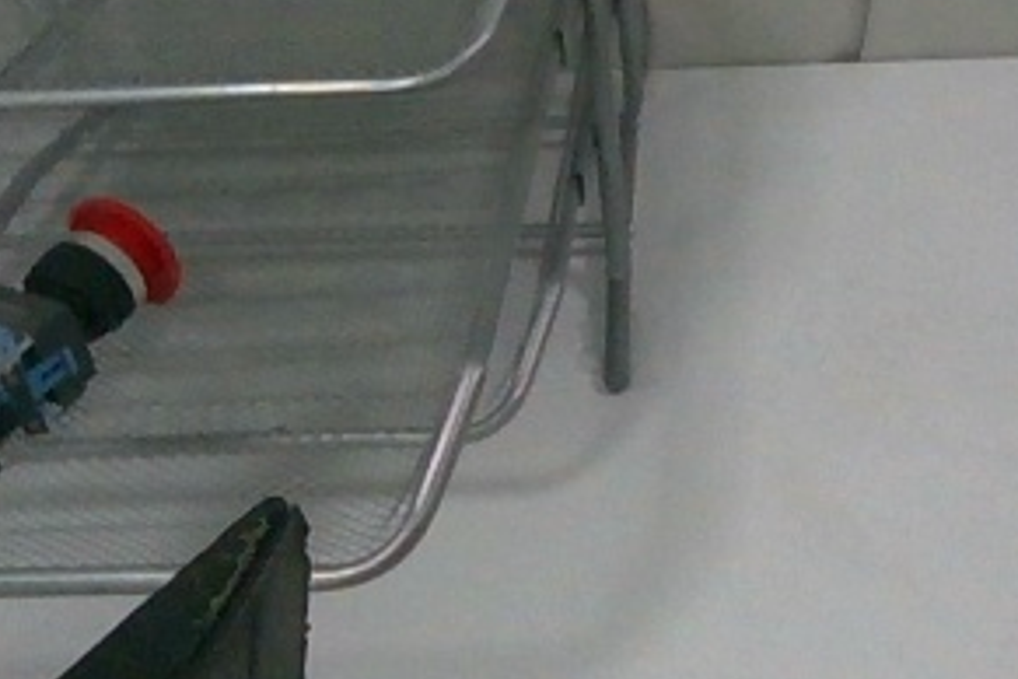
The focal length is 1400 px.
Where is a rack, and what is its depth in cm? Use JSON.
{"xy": [362, 85], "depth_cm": 39.9}
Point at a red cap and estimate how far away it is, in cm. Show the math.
Pixel: (113, 218)
Opposite edges: (85, 201), (178, 286)
Apparent size = √((178 − 85)² + (286 − 201)²) = 126 px
Real size ≈ 3.6 cm
Depth = focal length × real size / apparent size = 1400 × 3.6 / 126 = 40.0 cm
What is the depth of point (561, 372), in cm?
54.0
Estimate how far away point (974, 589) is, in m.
0.442
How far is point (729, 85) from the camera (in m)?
0.741
